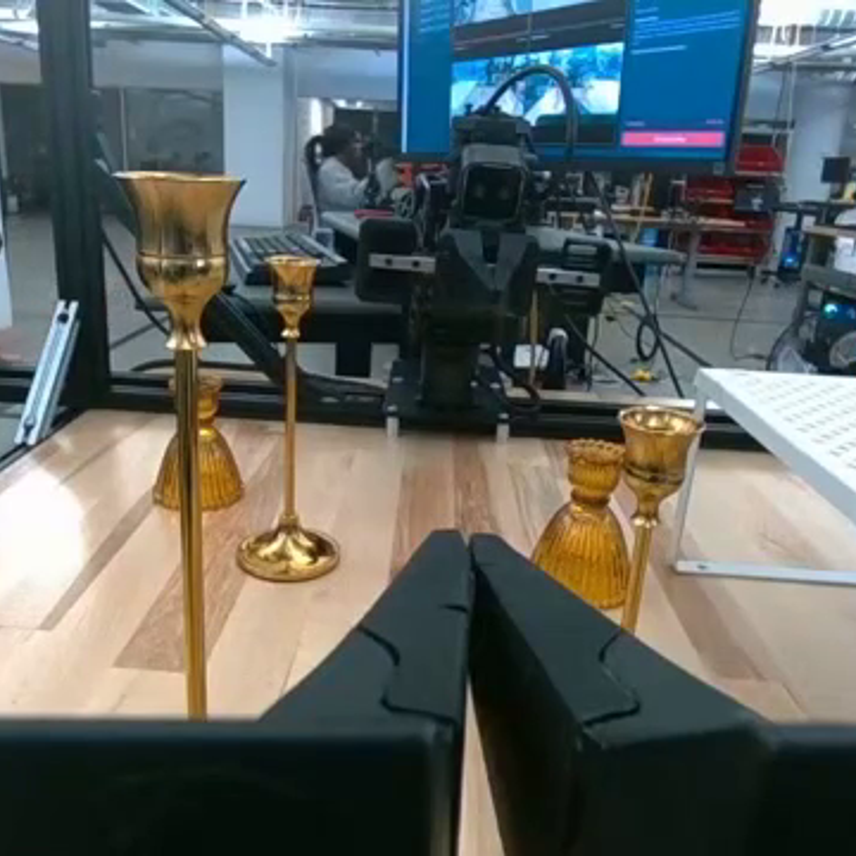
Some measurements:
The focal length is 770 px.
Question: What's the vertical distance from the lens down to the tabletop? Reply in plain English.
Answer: The lens's height over the tabletop is 23.9 cm.

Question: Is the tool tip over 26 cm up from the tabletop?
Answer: No.

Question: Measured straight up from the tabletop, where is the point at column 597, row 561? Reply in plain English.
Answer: Measured up from the tabletop, the point at column 597, row 561 is at 2.5 cm.

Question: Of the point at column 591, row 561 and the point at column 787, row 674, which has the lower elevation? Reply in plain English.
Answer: The one that's lower is the point at column 787, row 674.

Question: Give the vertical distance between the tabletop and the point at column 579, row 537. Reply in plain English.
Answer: The point at column 579, row 537 is 3.7 cm above the tabletop.

